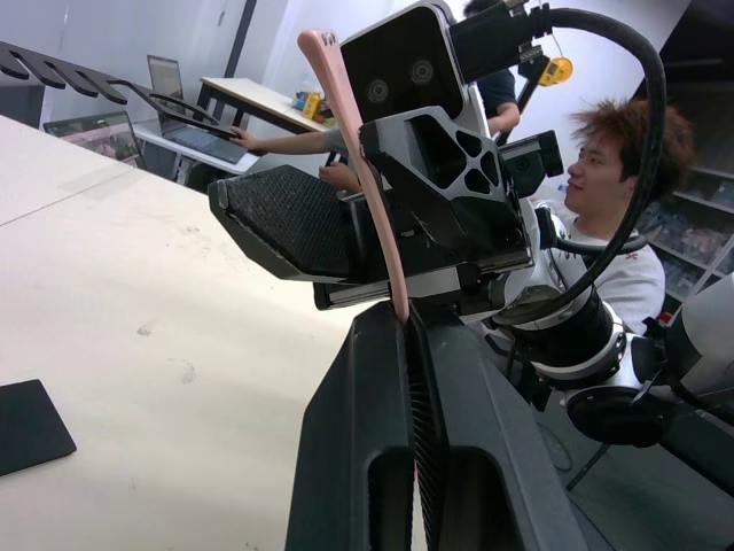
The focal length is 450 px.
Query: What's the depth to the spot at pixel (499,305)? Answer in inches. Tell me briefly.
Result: I'd say 6 inches.
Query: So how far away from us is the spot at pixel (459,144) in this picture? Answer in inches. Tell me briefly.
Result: 4 inches from the camera.
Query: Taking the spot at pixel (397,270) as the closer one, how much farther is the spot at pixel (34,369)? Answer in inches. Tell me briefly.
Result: I'd say 8 inches.
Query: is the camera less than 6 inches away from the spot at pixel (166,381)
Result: No
